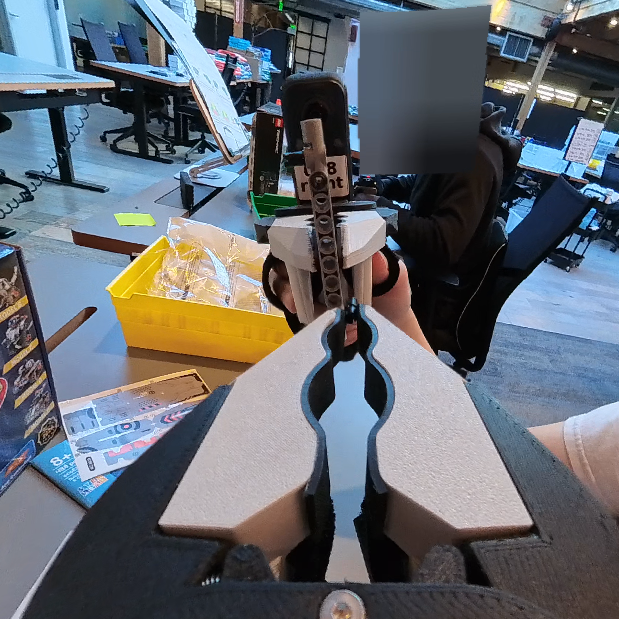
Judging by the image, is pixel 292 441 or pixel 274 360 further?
pixel 274 360

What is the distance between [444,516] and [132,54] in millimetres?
6231

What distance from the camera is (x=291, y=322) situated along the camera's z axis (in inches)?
11.13

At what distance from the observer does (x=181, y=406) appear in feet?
1.712

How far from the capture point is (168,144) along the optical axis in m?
4.768

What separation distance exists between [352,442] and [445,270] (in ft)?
2.636

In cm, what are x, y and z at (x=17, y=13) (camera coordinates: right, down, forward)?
(-341.5, -347.6, 547.7)

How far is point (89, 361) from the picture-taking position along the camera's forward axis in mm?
579

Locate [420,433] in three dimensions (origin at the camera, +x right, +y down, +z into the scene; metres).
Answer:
(0.024, 0.027, 0.077)

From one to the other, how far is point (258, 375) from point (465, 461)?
2.13 inches

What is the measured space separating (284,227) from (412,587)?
0.577 ft

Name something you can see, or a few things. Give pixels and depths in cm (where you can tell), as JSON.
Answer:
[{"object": "beam", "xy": [323, 225], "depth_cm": 16.1}, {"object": "small black pin", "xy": [353, 305]}, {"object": "grey table", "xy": [93, 364], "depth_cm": 57.6}, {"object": "booklet", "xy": [128, 419], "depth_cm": 49.3}]

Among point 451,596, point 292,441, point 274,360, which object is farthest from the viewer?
point 274,360

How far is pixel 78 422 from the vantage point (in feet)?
1.573

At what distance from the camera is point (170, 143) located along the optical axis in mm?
4836

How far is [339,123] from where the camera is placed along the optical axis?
279mm

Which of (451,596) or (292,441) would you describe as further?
(292,441)

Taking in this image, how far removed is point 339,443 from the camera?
0.500m
